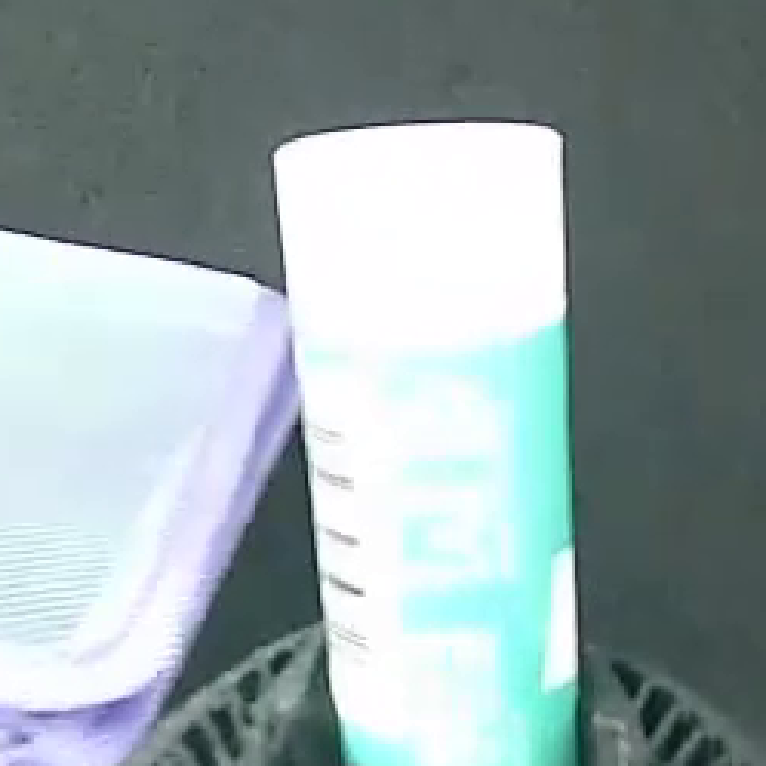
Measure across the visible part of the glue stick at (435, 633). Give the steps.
Actual size ≈ 2.2 cm
Opposite edges: (329, 638), (578, 628)
Apparent size = √((578 - 329)² + (638 - 628)²) = 249 px
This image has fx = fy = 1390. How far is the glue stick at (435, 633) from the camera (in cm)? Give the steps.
Depth = focal length · actual size / apparent size = 1390 · 2.2 / 249 = 12.3 cm
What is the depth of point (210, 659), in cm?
32.9
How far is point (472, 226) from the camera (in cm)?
10.6
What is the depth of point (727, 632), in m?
0.335
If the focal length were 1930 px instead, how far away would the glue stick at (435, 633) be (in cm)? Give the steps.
Depth = focal length · actual size / apparent size = 1930 · 2.2 / 249 = 17.1 cm
